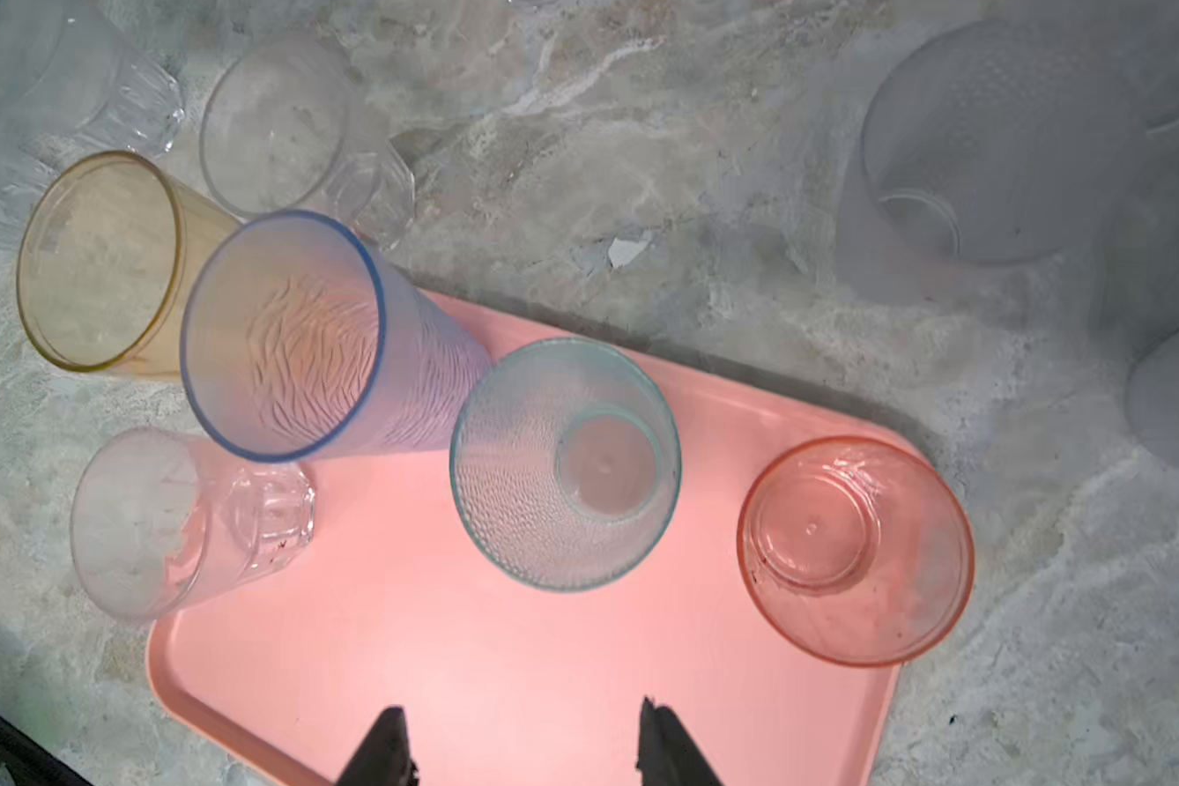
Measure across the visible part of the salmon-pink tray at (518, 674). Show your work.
Real size: about 30.5 cm
Edge pixels: (296, 559), (881, 730)
Apparent size = sqrt((881 - 296)^2 + (730 - 559)^2) = 609 px
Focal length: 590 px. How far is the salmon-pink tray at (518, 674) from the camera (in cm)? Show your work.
Distance = focal length * real size / apparent size = 590 * 30.5 / 609 = 29.5 cm
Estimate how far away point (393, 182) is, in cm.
33.7
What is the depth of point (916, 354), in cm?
27.9
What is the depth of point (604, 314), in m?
0.32
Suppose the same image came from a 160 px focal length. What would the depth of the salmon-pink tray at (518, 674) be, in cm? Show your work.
Distance = focal length * real size / apparent size = 160 * 30.5 / 609 = 8.0 cm
